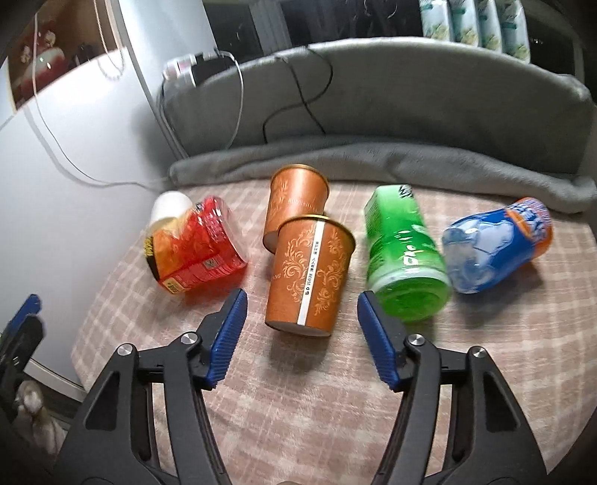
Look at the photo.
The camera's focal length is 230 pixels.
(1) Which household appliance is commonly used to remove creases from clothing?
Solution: An iron
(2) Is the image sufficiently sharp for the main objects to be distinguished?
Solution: Yes, the main objects are clear enough to be distinguished from one another.
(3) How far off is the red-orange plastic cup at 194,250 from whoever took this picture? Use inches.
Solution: 7.9
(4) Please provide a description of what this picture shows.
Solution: A two-fingered gripper faces a checked cloth on which several colourful containers and patterned cups are placed, with grey fabric behind them.
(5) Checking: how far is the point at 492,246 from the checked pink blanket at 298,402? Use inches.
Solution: 7.5
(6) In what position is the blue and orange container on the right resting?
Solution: Lying on its side
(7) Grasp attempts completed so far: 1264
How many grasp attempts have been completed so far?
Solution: A total of 1264 grasp attempts have been completed so far.
